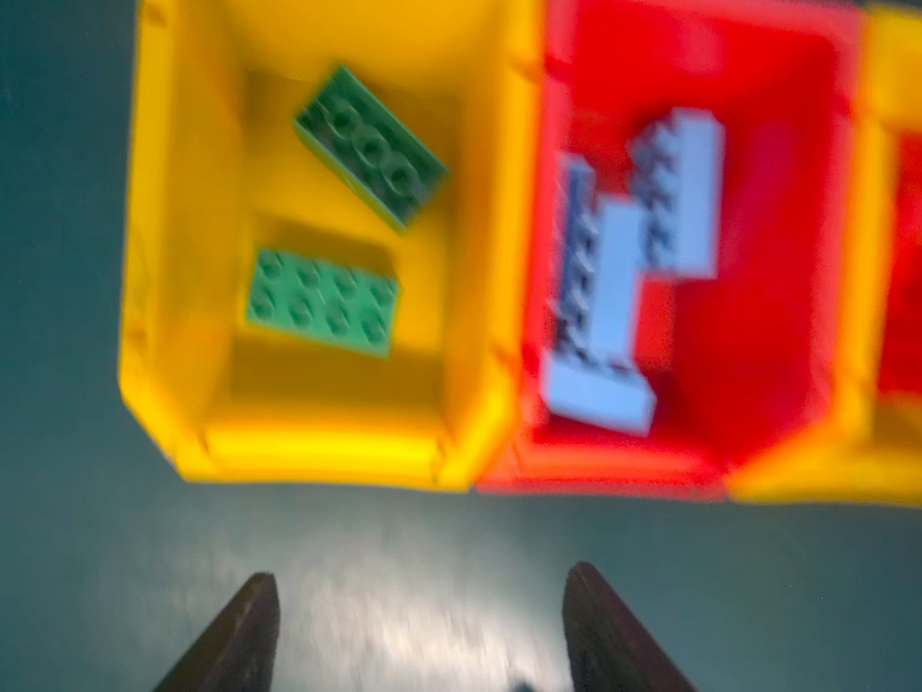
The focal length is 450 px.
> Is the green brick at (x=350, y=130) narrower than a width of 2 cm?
no
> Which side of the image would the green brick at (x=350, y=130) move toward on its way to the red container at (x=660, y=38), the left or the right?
right
